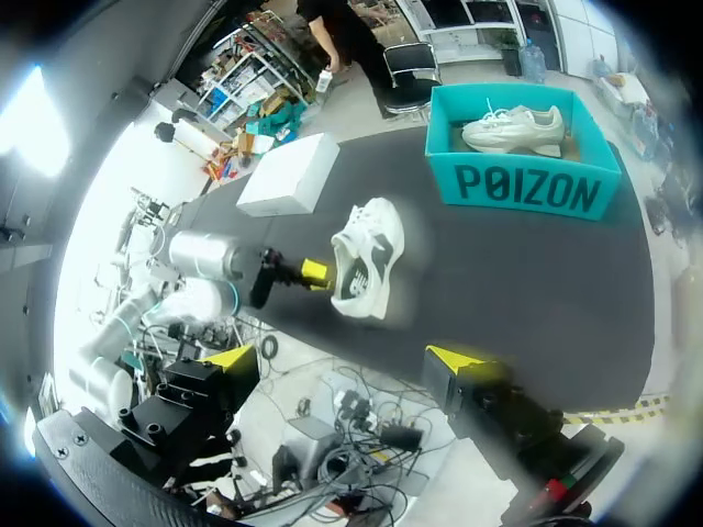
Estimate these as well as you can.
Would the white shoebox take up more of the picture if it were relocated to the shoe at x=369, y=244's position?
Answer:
yes
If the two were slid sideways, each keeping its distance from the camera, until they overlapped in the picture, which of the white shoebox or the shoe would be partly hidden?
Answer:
the white shoebox
